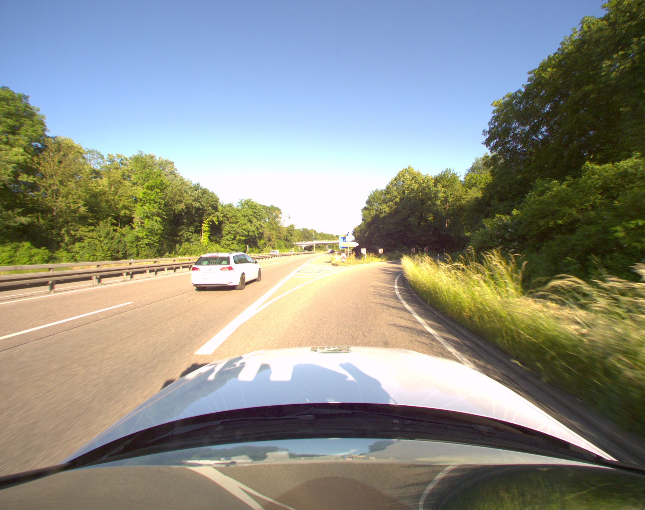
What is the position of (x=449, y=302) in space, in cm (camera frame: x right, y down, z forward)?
(296, 110, 572)

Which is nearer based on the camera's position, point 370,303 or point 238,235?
point 370,303

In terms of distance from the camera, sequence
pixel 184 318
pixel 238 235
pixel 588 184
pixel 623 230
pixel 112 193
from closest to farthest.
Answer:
1. pixel 184 318
2. pixel 623 230
3. pixel 588 184
4. pixel 112 193
5. pixel 238 235

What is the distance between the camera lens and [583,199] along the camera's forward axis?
9413mm

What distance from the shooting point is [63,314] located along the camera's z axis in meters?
6.17

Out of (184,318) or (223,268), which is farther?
(223,268)

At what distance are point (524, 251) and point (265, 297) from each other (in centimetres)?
1140

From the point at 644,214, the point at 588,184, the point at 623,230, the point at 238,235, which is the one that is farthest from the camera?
the point at 238,235

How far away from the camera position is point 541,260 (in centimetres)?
855

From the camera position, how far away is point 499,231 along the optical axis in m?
13.3

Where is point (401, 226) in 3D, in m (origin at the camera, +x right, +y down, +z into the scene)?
(14.15, -5.00, 44.05)

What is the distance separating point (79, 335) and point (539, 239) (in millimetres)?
15753

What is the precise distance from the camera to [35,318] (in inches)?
228

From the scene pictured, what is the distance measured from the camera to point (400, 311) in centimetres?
646

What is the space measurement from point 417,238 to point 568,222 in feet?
115

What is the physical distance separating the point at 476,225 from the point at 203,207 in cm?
5748

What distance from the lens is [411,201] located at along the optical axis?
43809 millimetres

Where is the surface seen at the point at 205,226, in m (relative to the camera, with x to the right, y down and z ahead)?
(-29.36, -7.20, 63.11)

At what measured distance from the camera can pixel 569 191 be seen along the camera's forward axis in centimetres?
992

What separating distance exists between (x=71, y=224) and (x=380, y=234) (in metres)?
52.4

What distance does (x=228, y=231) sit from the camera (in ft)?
238

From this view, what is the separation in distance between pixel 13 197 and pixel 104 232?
1388 centimetres

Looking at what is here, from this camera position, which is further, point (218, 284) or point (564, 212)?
point (564, 212)
